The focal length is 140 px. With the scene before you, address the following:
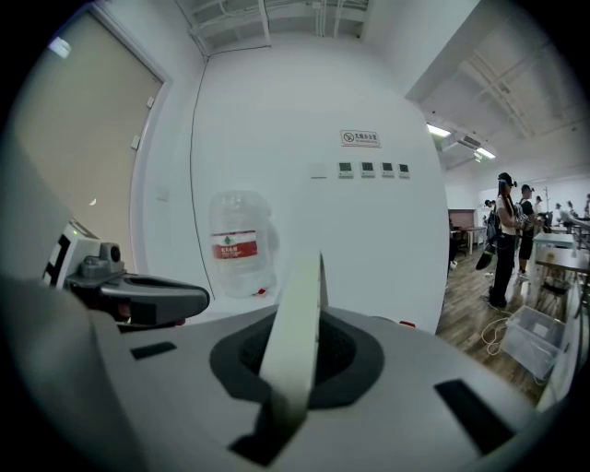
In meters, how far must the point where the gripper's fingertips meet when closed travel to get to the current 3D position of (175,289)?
0.11

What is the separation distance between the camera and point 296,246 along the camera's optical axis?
2.497 ft

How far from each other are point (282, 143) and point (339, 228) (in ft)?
1.99

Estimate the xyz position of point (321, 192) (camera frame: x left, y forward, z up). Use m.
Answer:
(-0.131, 0.749, 0.243)

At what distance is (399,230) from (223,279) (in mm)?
989

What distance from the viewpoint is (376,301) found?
75.9 centimetres

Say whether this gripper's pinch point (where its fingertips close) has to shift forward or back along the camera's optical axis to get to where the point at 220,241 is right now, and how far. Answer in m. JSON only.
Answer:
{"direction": "forward", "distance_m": 0.396}

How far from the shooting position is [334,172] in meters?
0.74

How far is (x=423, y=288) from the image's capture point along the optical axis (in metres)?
0.74

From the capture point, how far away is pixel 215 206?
1.707 feet

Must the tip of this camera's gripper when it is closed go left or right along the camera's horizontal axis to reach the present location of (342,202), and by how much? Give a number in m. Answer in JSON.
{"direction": "right", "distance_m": 0.257}

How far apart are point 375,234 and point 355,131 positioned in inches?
26.15

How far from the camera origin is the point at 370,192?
0.74m

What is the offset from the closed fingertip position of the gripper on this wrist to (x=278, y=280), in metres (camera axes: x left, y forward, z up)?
(0.100, 0.663, -0.203)

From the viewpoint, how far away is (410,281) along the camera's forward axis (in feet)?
2.45

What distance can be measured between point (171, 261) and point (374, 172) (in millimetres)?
1493

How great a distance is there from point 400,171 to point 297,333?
104.2 centimetres

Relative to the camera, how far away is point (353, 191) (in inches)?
29.25

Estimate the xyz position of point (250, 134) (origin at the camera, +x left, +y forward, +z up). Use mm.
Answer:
(302, 748, 649)

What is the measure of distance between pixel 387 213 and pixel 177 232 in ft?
4.51

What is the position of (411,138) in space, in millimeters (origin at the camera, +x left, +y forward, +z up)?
(-819, 711, 700)

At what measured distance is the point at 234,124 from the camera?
0.75 m
